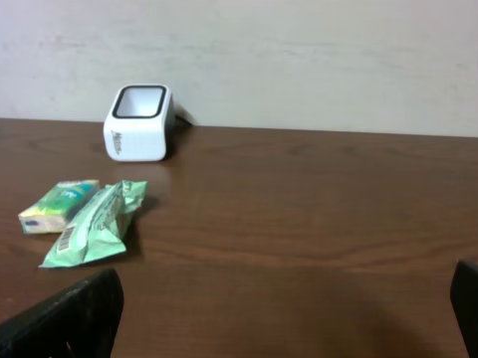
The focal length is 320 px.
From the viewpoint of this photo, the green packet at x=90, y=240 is 297 mm away.
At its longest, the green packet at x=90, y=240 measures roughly 106 mm.
